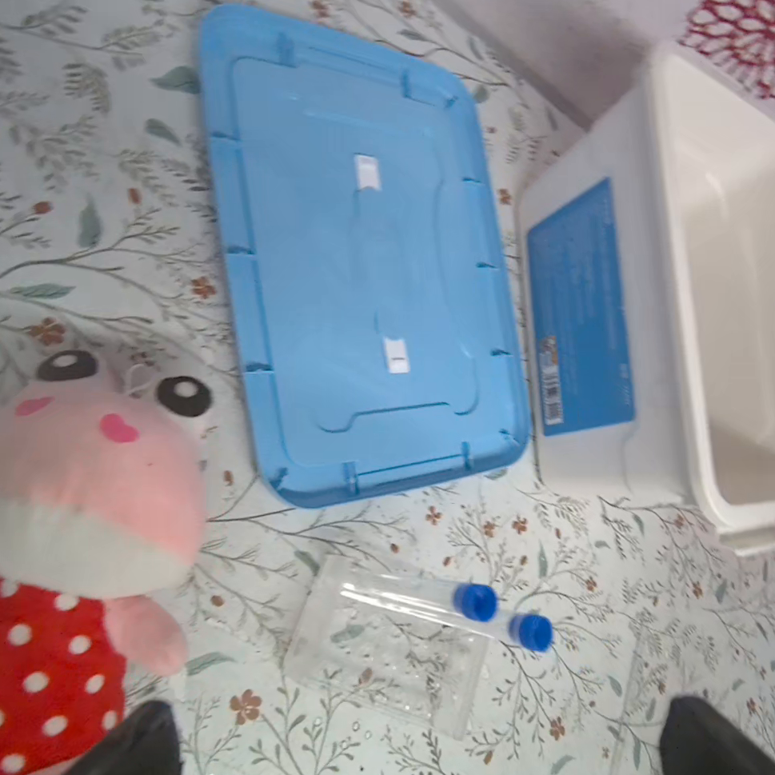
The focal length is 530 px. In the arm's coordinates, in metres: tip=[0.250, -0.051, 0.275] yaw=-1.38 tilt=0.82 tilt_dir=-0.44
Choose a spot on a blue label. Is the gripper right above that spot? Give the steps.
Blue label: at (573, 249)
Going straight down, the gripper lands at: (179, 583)
Gap right in the image ~ 0.274 m
Gap up in the image ~ 0.241 m
Image right, in the arm's axes = (cos(yaw), sin(yaw)) = (cos(-1.38), sin(-1.38)) = (0.190, -0.982)
Image up, in the arm's axes = (-sin(yaw), cos(yaw)) = (0.982, 0.190)
Move = gap right * image right + gap up * image up = 0.274 * (0.190, -0.982) + 0.241 * (0.982, 0.190) = (0.289, -0.223) m
Target = tip + move = (0.250, -0.051) + (0.289, -0.223) = (0.539, -0.274) m
Distance to move = sqrt(0.289**2 + (-0.223)**2) = 0.365 m
Lined up (within 0.02 m)? 0.365 >= 0.02, so no
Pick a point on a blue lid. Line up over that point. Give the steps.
Blue lid: at (365, 265)
Going straight down, the gripper lands at: (179, 583)
Gap right in the image ~ 0.117 m
Gap up in the image ~ 0.218 m
Image right, in the arm's axes = (cos(yaw), sin(yaw)) = (cos(-1.38), sin(-1.38)) = (0.190, -0.982)
Image up, in the arm's axes = (-sin(yaw), cos(yaw)) = (0.982, 0.190)
Move = gap right * image right + gap up * image up = 0.117 * (0.190, -0.982) + 0.218 * (0.982, 0.190) = (0.236, -0.073) m
Target = tip + move = (0.250, -0.051) + (0.236, -0.073) = (0.486, -0.124) m
Distance to move = sqrt(0.236**2 + (-0.073)**2) = 0.247 m
Already lined up (within 0.02 m)? 0.247 >= 0.02, so no
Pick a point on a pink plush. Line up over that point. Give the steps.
Pink plush: at (77, 489)
Going straight down, the gripper lands at: (179, 583)
Gap right in the image ~ -0.055 m
Gap up in the image ~ 0.047 m
Image right, in the arm's axes = (cos(yaw), sin(yaw)) = (cos(-1.38), sin(-1.38)) = (0.190, -0.982)
Image up, in the arm's axes = (-sin(yaw), cos(yaw)) = (0.982, 0.190)
Move = gap right * image right + gap up * image up = -0.055 * (0.190, -0.982) + 0.047 * (0.982, 0.190) = (0.036, 0.063) m
Target = tip + move = (0.250, -0.051) + (0.036, 0.063) = (0.286, 0.012) m
Distance to move = sqrt(0.036**2 + 0.063**2) = 0.073 m
Already lined up (within 0.02 m)? 0.073 >= 0.02, so no
